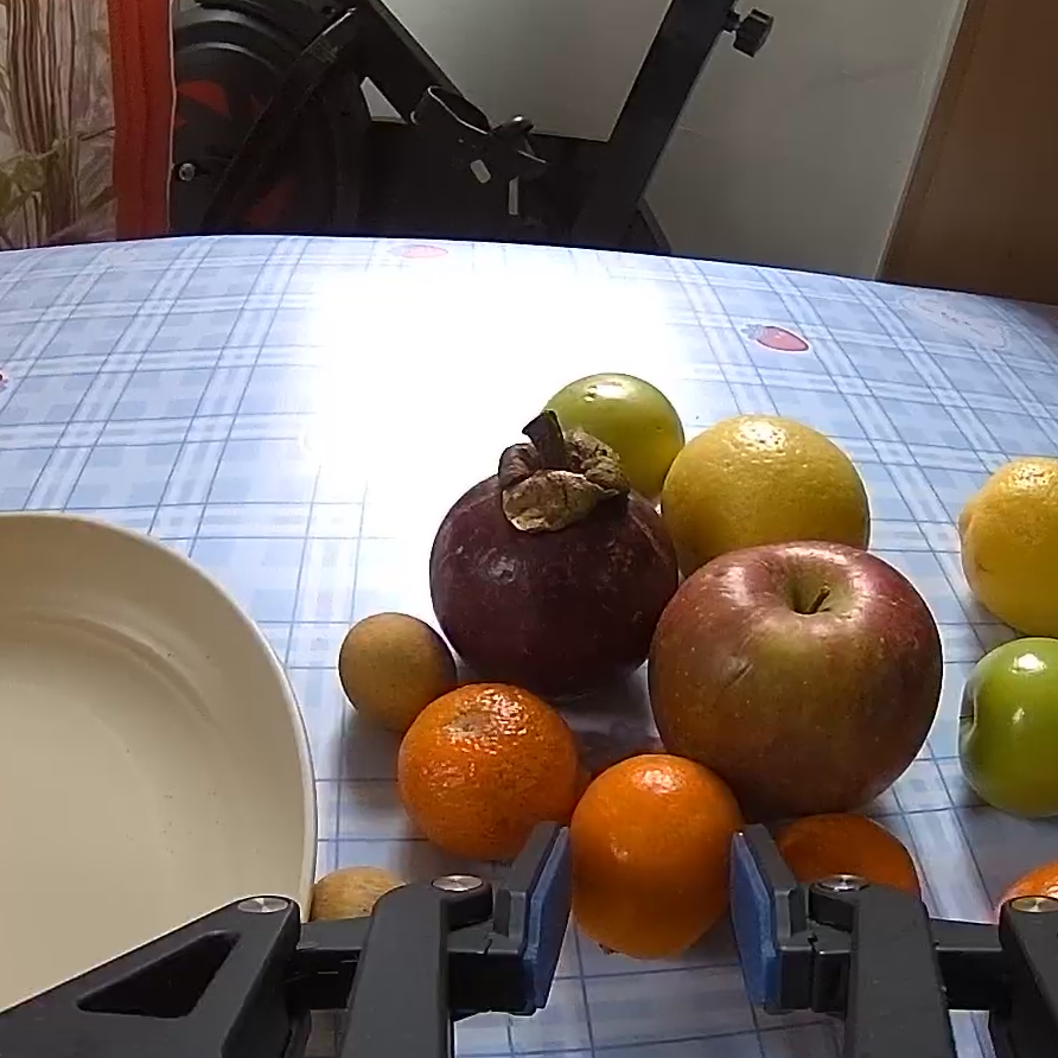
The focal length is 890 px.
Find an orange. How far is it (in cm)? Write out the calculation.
Location: (651, 828)
Opposite edges: (633, 954), (667, 754)
Span in the image = √((667 − 633)² + (954 − 754)²) = 203 px
True span ≈ 3.9 cm
Depth = focal length × true span ÷ span in the image = 890 × 3.9 ÷ 203 = 17.1 cm
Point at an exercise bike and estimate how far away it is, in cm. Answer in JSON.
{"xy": [282, 46], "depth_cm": 84.3}
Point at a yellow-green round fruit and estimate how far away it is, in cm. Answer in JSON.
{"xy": [625, 410], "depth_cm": 25.0}
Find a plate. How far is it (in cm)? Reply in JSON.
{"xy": [6, 749], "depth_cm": 17.4}
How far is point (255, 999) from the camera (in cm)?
7.5
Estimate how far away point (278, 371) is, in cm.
30.7
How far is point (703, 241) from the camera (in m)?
1.222
